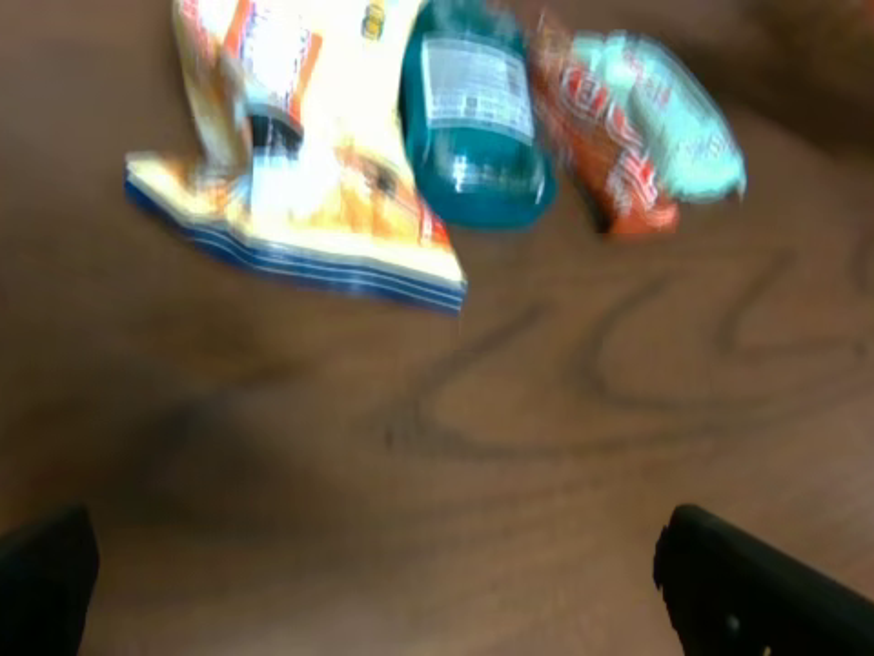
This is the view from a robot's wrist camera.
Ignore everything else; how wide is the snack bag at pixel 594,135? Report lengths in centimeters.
It measures about 4.0 centimeters.
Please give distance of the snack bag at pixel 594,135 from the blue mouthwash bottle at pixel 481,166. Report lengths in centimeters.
Somewhere around 10.1 centimeters.
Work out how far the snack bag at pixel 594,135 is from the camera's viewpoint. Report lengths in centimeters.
33.8 centimeters or so.
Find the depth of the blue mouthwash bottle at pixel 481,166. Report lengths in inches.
About 11.1 inches.
